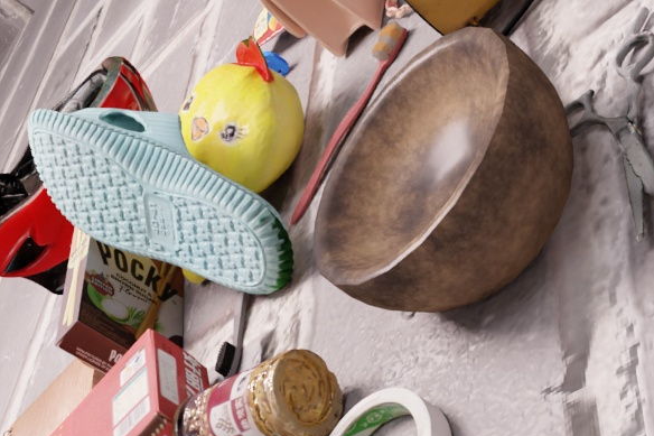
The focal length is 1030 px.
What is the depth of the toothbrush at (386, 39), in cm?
81.4
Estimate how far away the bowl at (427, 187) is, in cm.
57.2
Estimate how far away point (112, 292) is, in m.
0.867
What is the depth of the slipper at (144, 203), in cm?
82.0
